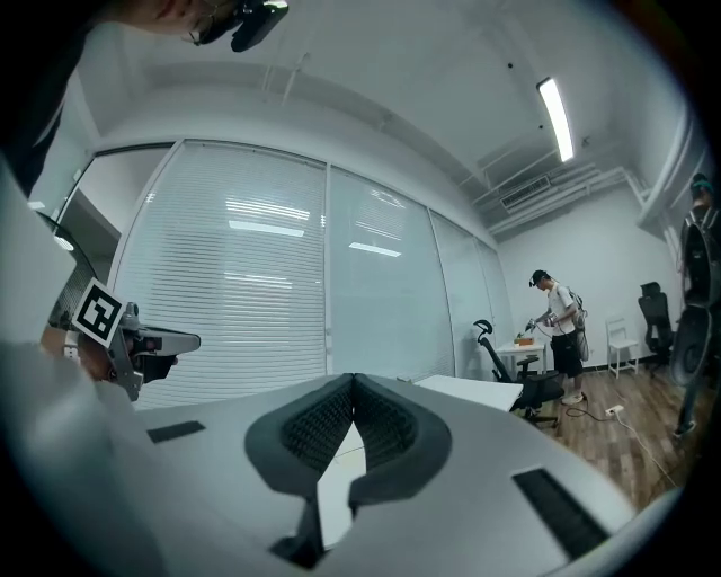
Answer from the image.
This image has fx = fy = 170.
Depth reading at point [474, 175]?
a: 93 cm
b: 201 cm
b

Let me know the depth of point [345, 370].
a: 81 cm
b: 310 cm
c: 127 cm
d: 198 cm
a

Estimate how far from the lens point [427, 378] is.
a: 278 cm
b: 173 cm
c: 67 cm
d: 108 cm
d

Is the camera more than 80 cm away from point [390, 269]?
a: No
b: Yes
b

What's the distance from my viewpoint to point [403, 334]?
a: 105 cm
b: 67 cm
c: 42 cm
d: 166 cm
a

